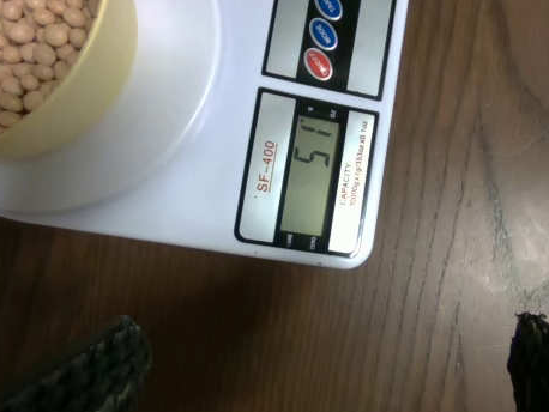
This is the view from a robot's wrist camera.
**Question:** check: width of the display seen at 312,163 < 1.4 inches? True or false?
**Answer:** true

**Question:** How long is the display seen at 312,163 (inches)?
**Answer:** approx. 2.0 inches

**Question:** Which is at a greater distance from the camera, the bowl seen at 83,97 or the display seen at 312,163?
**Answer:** the display

